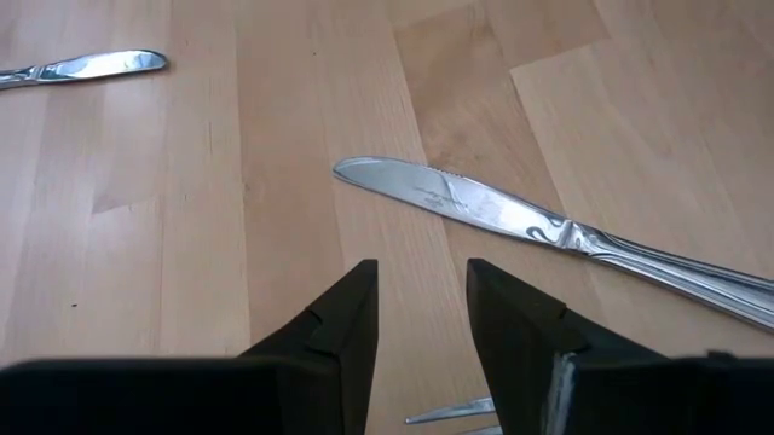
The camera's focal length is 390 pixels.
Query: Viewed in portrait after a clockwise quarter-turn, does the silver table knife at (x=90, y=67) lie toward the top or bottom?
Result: top
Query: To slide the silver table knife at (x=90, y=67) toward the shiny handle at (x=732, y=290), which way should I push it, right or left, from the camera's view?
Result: right
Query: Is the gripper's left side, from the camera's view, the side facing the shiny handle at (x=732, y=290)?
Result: no
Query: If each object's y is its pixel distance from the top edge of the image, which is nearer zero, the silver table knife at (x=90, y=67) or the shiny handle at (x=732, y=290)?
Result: the silver table knife
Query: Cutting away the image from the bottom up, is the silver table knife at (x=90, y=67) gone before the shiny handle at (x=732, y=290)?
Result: no
